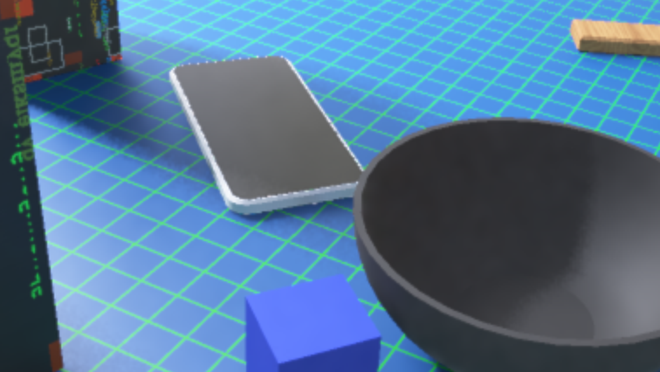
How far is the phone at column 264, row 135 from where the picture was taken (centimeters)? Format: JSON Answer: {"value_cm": 50.5}
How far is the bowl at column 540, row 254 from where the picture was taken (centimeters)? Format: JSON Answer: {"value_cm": 43.1}
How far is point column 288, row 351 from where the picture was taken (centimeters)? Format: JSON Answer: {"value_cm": 32.1}
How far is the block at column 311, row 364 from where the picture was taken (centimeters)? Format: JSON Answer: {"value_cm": 32.3}
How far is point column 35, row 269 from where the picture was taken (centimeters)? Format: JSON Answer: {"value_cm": 34.6}
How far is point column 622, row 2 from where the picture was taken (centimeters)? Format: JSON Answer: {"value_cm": 70.3}
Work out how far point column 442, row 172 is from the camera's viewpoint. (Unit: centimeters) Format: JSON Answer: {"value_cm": 42.9}
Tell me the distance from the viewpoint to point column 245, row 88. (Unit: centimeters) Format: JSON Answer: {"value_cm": 54.7}
